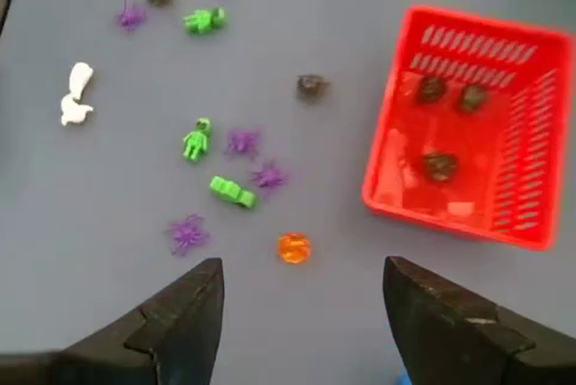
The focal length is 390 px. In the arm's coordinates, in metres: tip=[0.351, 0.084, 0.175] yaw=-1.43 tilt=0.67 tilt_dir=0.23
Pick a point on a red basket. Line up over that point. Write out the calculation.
Red basket: at (497, 203)
Going straight down, the gripper lands at: (299, 318)
Gap right in the picture ≈ 0.147 m
Gap up in the picture ≈ 0.079 m
Picture right, in the arm's axes = (cos(yaw), sin(yaw)) = (cos(-1.43), sin(-1.43)) = (0.140, -0.990)
Picture up, in the arm's axes = (-sin(yaw), cos(yaw)) = (0.990, 0.140)
Move = gap right * picture right + gap up * picture up = 0.147 * (0.140, -0.990) + 0.079 * (0.990, 0.140) = (0.099, -0.134) m
New position = tip + move = (0.351, 0.084) + (0.099, -0.134) = (0.450, -0.050) m
Length of the move = sqrt(0.099^2 + (-0.134)^2) = 0.167 m
Lined up to begin with (within 0.02 m)? 0.167 >= 0.02, so no
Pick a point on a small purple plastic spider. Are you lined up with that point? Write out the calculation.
Small purple plastic spider: at (188, 235)
Going straight down, the gripper lands at: (299, 318)
Gap right in the picture ≈ -0.081 m
Gap up in the picture ≈ 0.060 m
Picture right, in the arm's axes = (cos(yaw), sin(yaw)) = (cos(-1.43), sin(-1.43)) = (0.140, -0.990)
Picture up, in the arm's axes = (-sin(yaw), cos(yaw)) = (0.990, 0.140)
Move = gap right * picture right + gap up * picture up = -0.081 * (0.140, -0.990) + 0.060 * (0.990, 0.140) = (0.048, 0.089) m
New position = tip + move = (0.351, 0.084) + (0.048, 0.089) = (0.399, 0.173) m
Length of the move = sqrt(0.048^2 + 0.089^2) = 0.101 m
Lined up (within 0.02 m)? 0.101 >= 0.02, so no
